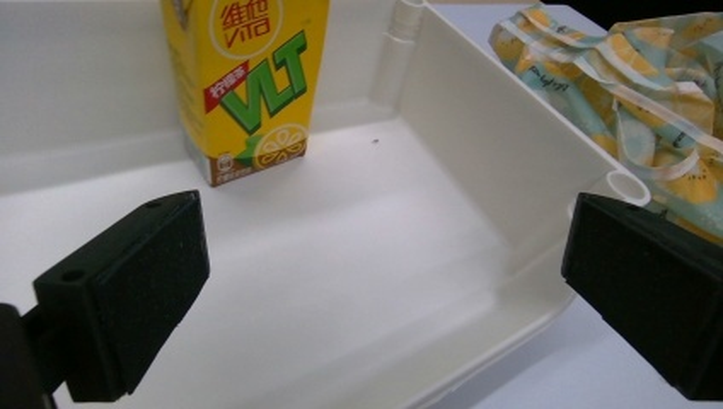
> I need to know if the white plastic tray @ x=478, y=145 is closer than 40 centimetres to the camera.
Yes
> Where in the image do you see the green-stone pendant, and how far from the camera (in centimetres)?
I'd need a view that shows the green-stone pendant, and this one doesn't.
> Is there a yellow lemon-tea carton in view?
Yes
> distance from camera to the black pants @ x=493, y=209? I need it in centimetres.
I can't tell, because I don't see any black pants.
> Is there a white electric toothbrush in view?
No
